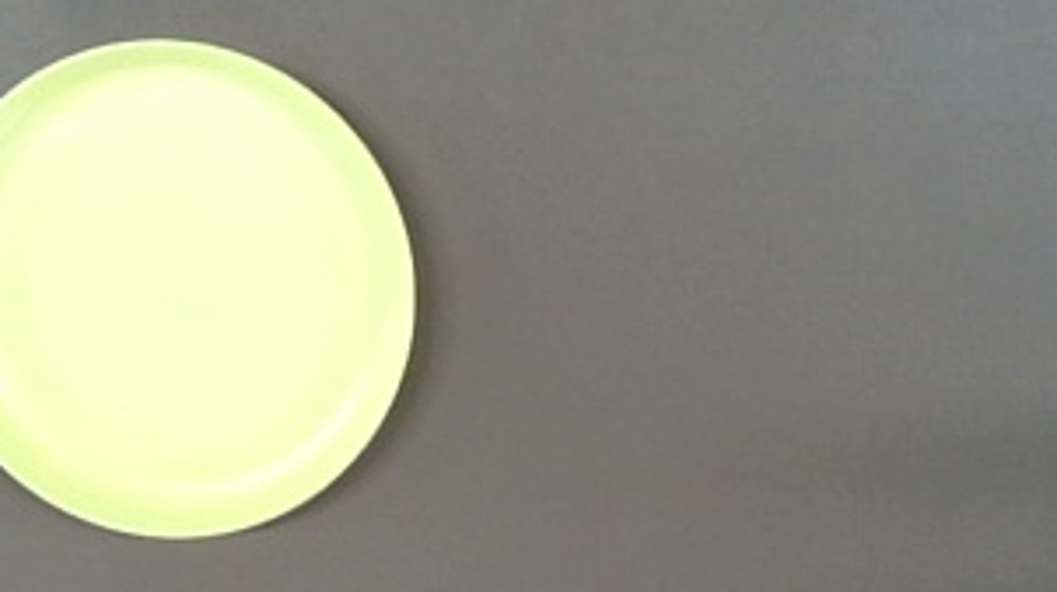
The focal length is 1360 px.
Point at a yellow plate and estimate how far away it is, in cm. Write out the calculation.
Location: (169, 264)
Endpoints: (166, 43), (166, 534)
Apparent size = 534 - 43 = 491 px
Physical size: about 18.3 cm
Depth = focal length * physical size / apparent size = 1360 * 18.3 / 491 = 50.7 cm
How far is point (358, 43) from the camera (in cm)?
49.7
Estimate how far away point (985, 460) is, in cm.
52.8
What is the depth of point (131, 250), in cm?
51.2
